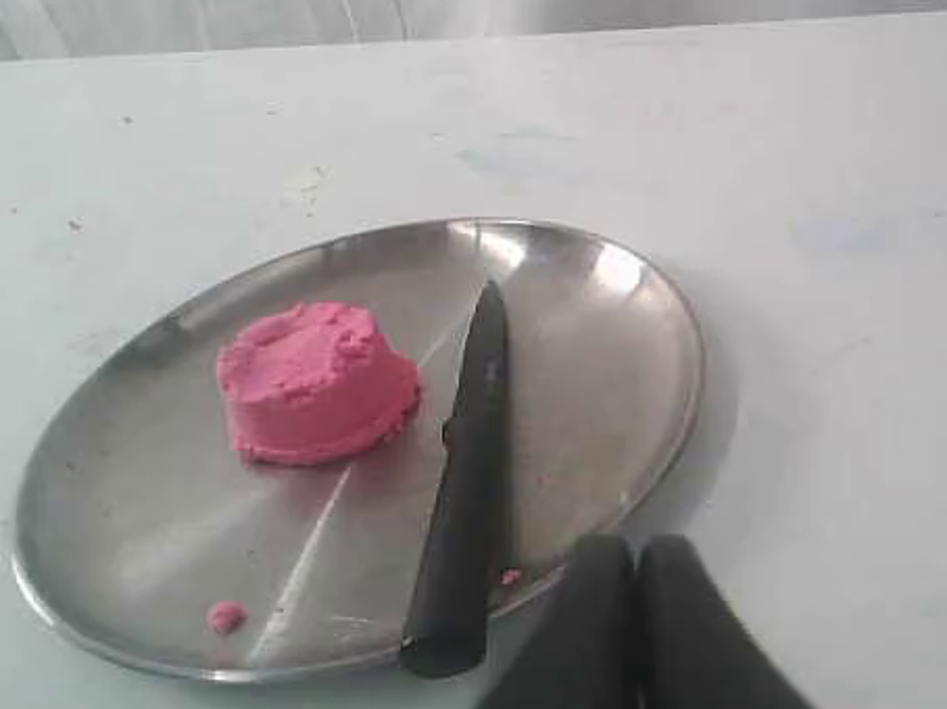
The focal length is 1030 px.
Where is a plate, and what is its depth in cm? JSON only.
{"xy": [147, 524], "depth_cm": 36.5}
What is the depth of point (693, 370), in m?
0.394
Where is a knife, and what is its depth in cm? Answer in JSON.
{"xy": [466, 545], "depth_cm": 31.9}
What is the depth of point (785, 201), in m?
0.508
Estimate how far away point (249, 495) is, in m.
0.373
